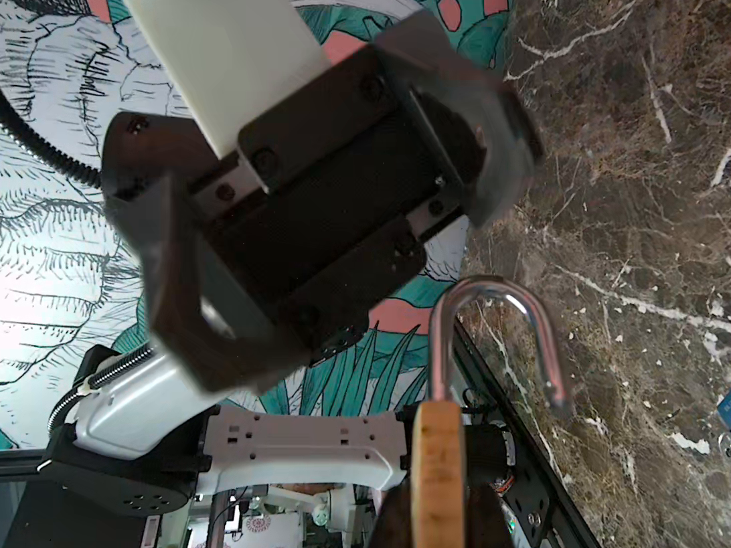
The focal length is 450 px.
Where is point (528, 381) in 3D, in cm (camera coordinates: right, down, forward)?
(19.2, 11.7, 50.9)

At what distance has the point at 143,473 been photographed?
15.54 inches

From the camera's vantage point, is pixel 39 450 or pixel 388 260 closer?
pixel 388 260

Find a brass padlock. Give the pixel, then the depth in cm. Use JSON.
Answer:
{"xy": [439, 480], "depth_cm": 7.4}

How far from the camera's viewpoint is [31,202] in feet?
2.21

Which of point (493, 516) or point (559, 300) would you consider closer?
point (493, 516)

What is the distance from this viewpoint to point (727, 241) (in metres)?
0.26

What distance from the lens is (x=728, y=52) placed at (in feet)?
0.88

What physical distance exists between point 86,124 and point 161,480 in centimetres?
46.4

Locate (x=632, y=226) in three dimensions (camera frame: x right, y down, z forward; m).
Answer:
(0.227, -0.037, 0.351)

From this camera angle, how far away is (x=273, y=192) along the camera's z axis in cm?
14.9

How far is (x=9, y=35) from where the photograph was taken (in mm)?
604

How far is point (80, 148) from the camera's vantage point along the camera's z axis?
65.6 centimetres

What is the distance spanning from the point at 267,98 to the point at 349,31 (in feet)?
1.86

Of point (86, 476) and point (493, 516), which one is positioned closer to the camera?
point (493, 516)

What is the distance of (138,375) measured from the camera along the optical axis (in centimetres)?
35.7

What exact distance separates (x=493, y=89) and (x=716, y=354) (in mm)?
300

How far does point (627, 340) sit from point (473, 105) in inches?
13.63
